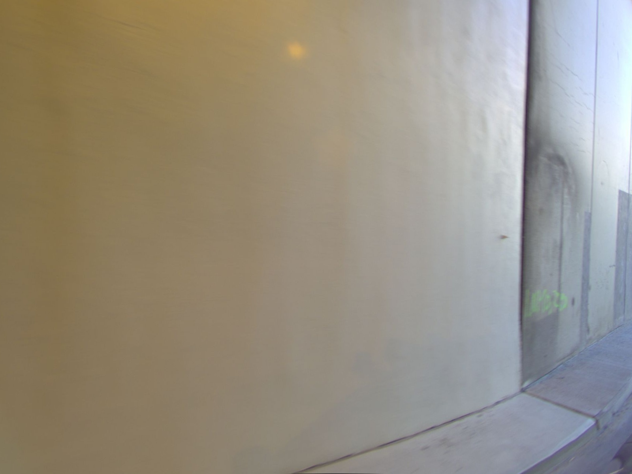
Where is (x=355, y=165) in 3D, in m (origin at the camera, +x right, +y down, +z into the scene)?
(0.25, -0.43, 2.44)

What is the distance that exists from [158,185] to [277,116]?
2.33 feet

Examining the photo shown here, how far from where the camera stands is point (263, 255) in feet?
7.18

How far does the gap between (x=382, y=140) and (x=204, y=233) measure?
4.11ft

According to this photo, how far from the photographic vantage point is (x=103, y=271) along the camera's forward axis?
6.19 feet

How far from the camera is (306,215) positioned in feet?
7.48

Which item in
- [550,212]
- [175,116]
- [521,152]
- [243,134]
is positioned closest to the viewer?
[175,116]

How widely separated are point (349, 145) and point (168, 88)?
1050 millimetres

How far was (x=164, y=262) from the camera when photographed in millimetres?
1984

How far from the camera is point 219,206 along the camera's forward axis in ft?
6.90

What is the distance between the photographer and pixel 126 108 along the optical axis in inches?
74.7

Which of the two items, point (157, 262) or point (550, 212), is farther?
point (550, 212)

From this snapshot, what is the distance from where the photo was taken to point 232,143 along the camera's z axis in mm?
2109

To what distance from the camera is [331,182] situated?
2364mm

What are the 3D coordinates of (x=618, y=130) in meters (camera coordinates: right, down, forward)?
(4.30, -1.45, 5.34)

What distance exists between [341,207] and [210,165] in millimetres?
791

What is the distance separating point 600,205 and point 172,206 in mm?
5224

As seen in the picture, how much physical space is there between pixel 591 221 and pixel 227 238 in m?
4.61

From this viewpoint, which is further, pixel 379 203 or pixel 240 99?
pixel 379 203

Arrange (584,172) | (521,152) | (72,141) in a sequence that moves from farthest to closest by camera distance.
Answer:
(584,172) > (521,152) > (72,141)

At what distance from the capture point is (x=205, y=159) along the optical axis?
206 cm

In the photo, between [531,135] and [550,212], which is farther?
[550,212]

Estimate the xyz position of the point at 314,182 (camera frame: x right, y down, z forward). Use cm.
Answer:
(-1, -31, 230)
